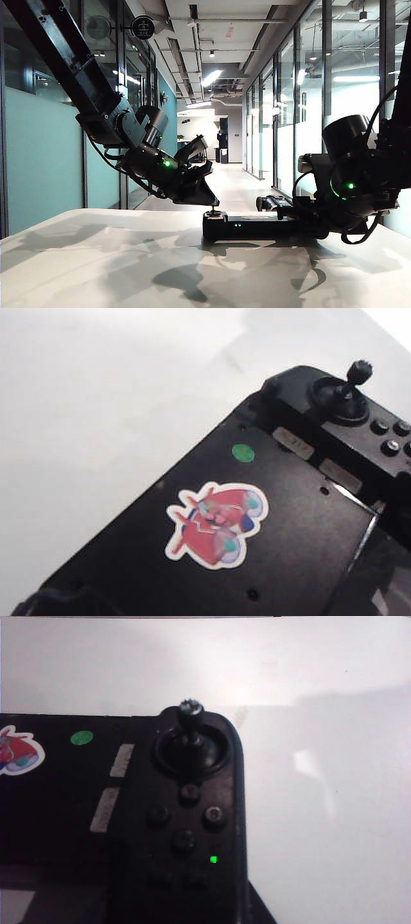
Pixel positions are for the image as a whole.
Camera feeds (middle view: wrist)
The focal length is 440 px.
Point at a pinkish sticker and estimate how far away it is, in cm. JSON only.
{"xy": [214, 524], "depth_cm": 17.5}
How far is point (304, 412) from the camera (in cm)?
21.1
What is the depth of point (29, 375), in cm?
21.4
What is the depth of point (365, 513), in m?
0.20
